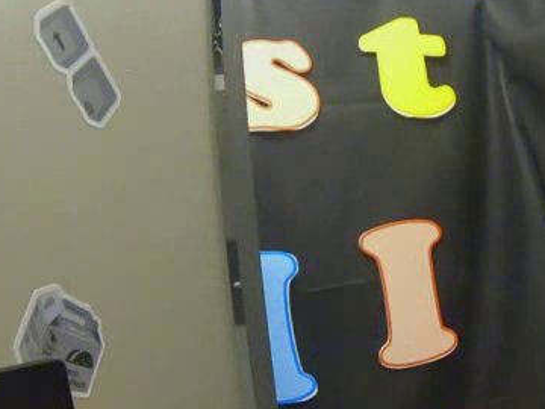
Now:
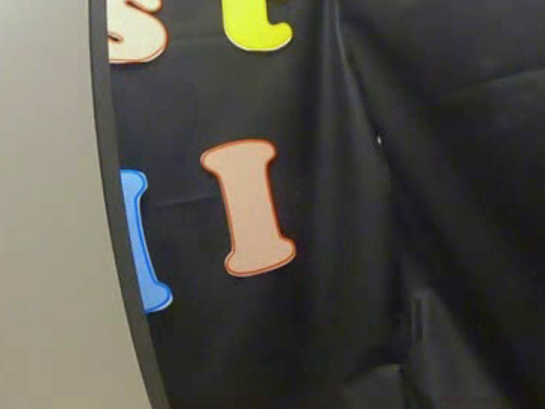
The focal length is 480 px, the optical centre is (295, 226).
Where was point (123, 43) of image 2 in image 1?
[271, 108]
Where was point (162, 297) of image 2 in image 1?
[305, 388]
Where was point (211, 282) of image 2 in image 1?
[360, 373]
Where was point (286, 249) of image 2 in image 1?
[447, 340]
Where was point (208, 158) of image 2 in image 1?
[366, 240]
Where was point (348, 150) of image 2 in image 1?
[520, 228]
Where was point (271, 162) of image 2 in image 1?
[436, 245]
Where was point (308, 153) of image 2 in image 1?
[475, 235]
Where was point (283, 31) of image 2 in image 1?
[446, 94]
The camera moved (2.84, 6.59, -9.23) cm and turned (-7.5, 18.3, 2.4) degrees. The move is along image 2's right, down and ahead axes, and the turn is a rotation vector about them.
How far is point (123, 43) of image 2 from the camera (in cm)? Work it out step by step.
In image 1: (271, 108)
Lens distortion: too large to triangulate
Depth ≈ 86.7 cm
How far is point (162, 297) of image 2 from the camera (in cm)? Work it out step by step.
In image 1: (305, 388)
Lens distortion: too large to triangulate
Depth ≈ 85.2 cm
